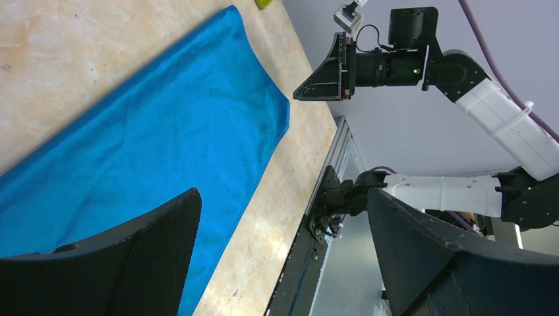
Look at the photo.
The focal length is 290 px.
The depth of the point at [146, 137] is 33 cm.
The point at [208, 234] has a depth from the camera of 38 cm.
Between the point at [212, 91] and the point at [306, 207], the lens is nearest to the point at [212, 91].
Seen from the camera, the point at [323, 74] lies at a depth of 46 cm.
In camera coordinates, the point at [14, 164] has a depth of 23 cm.
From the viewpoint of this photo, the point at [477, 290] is 6 cm away.
